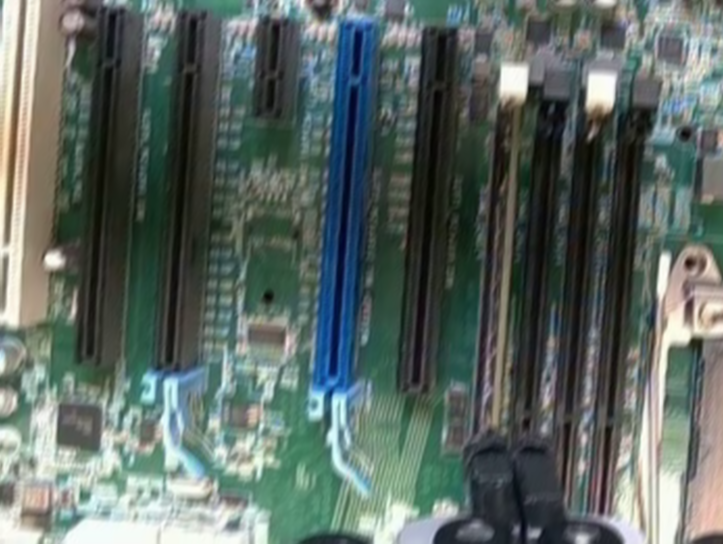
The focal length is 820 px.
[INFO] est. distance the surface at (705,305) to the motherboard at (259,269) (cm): 11
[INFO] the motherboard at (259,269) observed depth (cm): 21
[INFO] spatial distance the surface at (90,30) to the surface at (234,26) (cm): 3
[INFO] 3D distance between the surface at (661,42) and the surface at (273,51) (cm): 10
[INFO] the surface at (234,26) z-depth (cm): 21
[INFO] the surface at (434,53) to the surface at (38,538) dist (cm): 16
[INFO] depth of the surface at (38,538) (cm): 23
